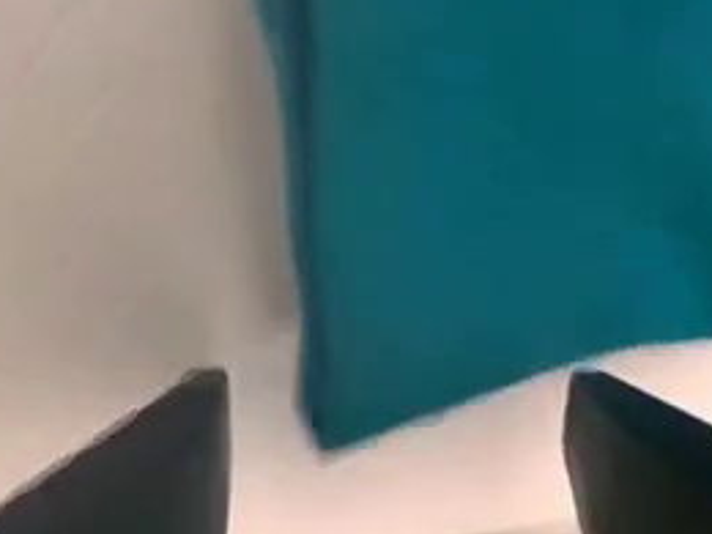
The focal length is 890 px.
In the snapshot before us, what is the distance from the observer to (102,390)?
0.115 m

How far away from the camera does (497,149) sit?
111mm

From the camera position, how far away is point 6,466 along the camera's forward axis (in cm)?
11.6

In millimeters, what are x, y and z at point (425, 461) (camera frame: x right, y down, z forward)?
(10, 29, 134)

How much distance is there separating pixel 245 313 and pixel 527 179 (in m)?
0.040

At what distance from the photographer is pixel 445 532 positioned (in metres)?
0.141

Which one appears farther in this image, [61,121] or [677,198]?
[677,198]

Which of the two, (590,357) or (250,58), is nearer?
(250,58)

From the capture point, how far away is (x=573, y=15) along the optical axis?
0.106 m

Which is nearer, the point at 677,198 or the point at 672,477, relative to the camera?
the point at 672,477

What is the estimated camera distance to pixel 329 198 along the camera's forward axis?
0.109 meters

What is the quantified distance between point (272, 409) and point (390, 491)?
2.5cm

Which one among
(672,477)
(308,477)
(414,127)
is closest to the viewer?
(672,477)

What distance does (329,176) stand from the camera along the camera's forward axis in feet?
0.352

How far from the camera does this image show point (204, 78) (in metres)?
0.102

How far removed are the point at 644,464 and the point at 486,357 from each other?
0.037 meters

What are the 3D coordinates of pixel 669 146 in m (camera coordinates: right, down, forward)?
(0.040, -0.015, 0.117)

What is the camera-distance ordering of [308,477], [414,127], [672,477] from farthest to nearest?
1. [308,477]
2. [414,127]
3. [672,477]

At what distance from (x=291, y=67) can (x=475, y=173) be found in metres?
0.027

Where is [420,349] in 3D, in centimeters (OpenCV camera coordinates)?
(0.8, 1.1, 12.1)

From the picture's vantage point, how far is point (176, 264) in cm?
11.0

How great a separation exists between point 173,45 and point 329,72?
0.058 ft

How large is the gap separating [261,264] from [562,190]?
0.130 feet
